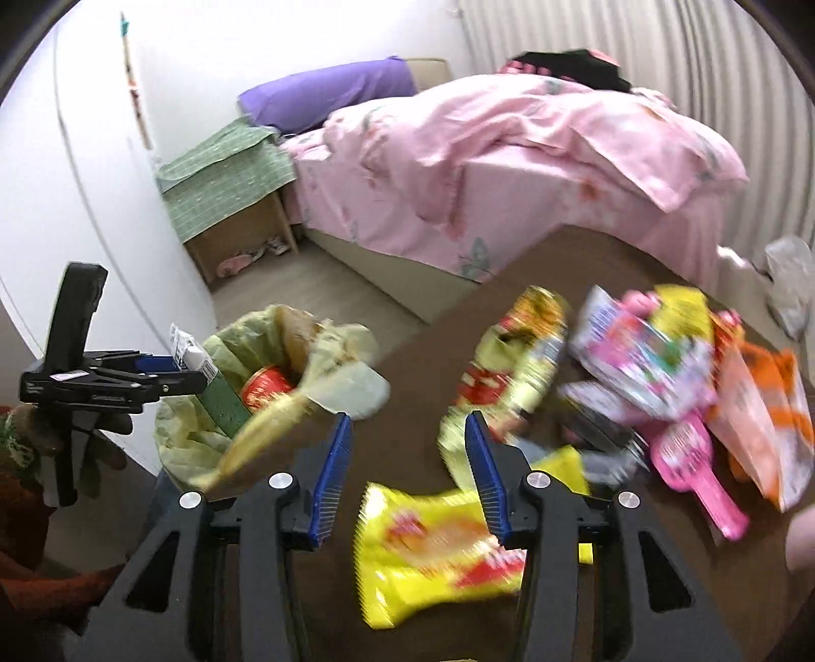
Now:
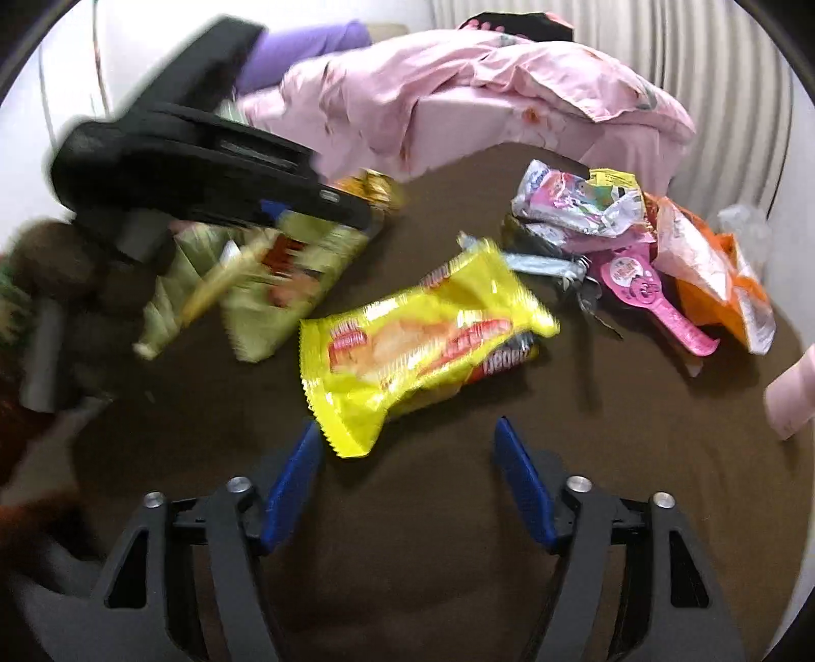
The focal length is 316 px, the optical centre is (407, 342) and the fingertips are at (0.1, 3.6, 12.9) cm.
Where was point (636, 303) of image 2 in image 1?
[681, 484]
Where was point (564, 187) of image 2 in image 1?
[630, 336]
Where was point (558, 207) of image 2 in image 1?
[621, 369]
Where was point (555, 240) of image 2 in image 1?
[611, 410]
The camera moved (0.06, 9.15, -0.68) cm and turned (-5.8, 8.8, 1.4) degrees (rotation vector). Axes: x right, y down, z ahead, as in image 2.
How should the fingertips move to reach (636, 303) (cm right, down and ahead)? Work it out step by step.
In image 1: (681, 484)
Lens distortion: too large to triangulate
Depth by eye: about 15.9 cm
Right of the camera: about 14.4 cm
Down from the camera: about -2.5 cm
From the fingertips = (right, down, depth) - fingertips = (14.4, -2.5, 15.9) - (0.1, 3.6, 12.9) = (14.3, -6.1, 3.0) cm
Between the fingers? no
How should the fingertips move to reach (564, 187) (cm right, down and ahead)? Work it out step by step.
In image 1: (630, 336)
Lens distortion: too large to triangulate
Depth by eye: about 19.3 cm
Right of the camera: about 11.7 cm
Down from the camera: about -11.6 cm
From the fingertips = (right, down, depth) - fingertips = (11.7, -11.6, 19.3) - (0.1, 3.6, 12.9) = (11.6, -15.2, 6.4) cm
Between the fingers? no
